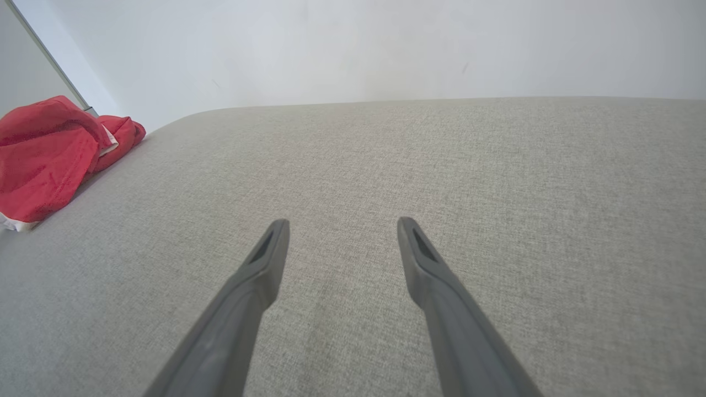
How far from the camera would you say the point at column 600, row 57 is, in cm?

35.4cm.

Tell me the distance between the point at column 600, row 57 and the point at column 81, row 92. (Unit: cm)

133.9cm.

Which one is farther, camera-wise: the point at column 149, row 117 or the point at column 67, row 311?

The point at column 149, row 117.

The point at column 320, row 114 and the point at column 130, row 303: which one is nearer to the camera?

The point at column 130, row 303.

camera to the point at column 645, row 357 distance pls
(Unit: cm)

9.7cm.

